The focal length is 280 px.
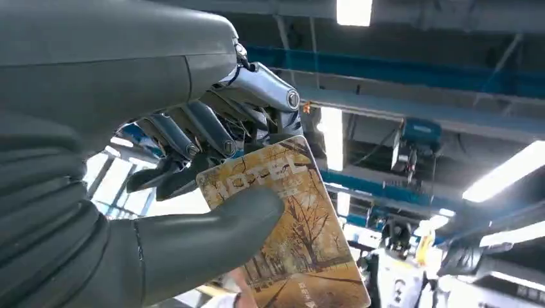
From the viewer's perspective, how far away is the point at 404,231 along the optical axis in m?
1.689

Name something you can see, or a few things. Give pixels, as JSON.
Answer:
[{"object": "card", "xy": [293, 237]}]

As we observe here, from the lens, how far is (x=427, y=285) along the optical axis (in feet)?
5.085

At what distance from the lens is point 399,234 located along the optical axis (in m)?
1.685

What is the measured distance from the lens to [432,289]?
5.073 feet

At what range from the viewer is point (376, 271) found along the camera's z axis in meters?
1.576

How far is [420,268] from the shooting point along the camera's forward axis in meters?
1.577
